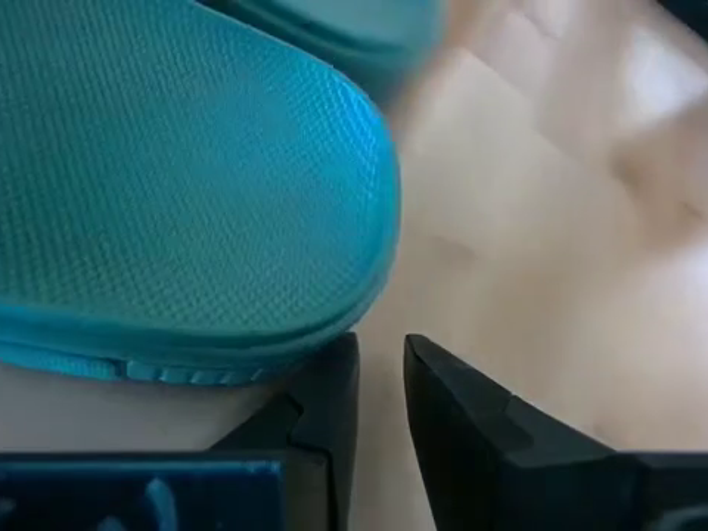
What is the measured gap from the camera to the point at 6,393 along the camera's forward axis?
0.267ft

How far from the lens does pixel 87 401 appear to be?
0.285ft

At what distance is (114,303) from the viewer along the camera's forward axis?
2.77 inches

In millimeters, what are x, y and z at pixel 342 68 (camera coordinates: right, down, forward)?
(-3, -56, 137)

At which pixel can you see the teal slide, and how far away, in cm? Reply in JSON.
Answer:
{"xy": [83, 176], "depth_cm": 7.7}

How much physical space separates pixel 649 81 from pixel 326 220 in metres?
0.299

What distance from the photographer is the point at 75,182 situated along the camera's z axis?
0.250 ft

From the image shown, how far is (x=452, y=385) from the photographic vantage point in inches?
3.04

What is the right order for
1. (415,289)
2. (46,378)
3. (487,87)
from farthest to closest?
(487,87) > (415,289) > (46,378)

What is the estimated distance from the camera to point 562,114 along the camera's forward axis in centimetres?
23.1

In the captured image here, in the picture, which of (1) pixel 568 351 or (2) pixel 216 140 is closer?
(2) pixel 216 140

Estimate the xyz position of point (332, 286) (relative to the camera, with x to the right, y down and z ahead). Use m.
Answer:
(-0.004, 0.004, 0.085)

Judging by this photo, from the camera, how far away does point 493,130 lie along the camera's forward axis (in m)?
0.201

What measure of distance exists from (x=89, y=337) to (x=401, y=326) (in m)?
0.080

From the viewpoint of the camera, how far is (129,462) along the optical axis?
0.034 m

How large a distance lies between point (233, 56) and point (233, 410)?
0.244ft

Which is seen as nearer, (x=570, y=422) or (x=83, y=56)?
(x=83, y=56)

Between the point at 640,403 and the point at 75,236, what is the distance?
6.76 inches
